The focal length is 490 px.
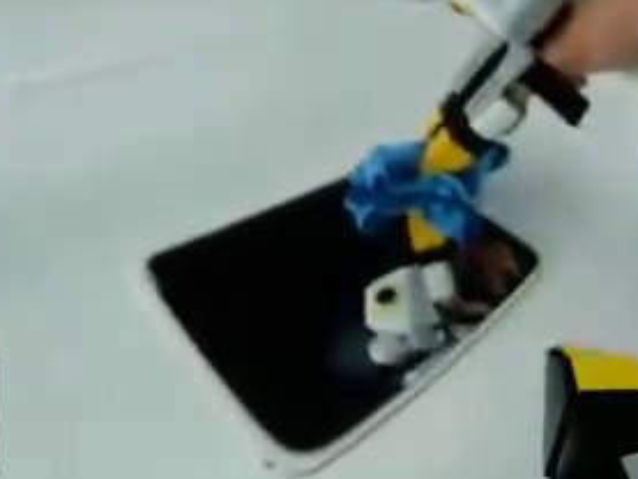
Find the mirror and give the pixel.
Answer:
(289, 316)

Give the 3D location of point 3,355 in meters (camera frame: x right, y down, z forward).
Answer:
(-0.169, 0.073, 0.226)

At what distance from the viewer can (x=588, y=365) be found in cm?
9.8

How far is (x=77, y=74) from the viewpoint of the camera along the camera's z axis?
0.489 meters

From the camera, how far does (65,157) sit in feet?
1.208

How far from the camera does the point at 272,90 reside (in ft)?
1.650

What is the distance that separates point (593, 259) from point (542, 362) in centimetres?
12.3

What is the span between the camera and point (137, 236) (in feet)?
1.034

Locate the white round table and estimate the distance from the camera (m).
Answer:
(1, 127), 0.391 m

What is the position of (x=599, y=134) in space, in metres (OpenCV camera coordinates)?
(0.343, -0.107, 0.513)

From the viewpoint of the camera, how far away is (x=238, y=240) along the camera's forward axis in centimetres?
31.8

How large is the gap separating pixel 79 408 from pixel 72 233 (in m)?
0.136

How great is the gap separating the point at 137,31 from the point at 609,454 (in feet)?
2.310

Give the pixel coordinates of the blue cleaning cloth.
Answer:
(406, 178)

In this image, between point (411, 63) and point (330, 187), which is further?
point (411, 63)

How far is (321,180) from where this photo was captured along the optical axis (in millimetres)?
386

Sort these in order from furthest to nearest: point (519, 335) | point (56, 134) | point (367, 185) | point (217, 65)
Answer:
1. point (217, 65)
2. point (56, 134)
3. point (367, 185)
4. point (519, 335)

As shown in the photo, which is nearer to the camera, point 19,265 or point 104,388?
point 104,388

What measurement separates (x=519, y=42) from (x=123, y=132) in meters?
0.336

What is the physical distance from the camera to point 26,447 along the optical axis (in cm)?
19.2
